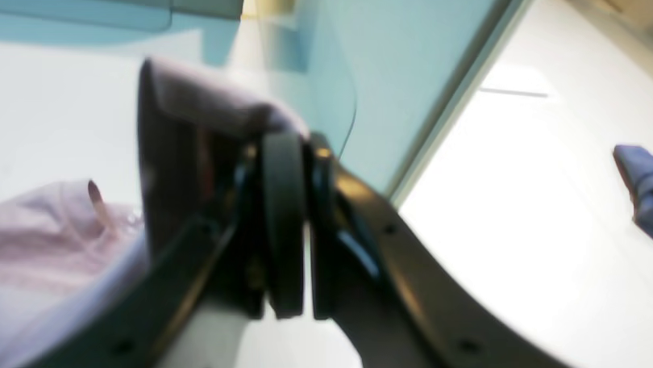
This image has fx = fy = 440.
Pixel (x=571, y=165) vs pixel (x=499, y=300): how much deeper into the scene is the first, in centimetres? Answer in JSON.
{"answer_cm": 22.6}
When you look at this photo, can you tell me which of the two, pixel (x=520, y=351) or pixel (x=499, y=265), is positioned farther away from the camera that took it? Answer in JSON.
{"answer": "pixel (x=499, y=265)"}
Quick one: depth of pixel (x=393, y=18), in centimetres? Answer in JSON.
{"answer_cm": 37.5}
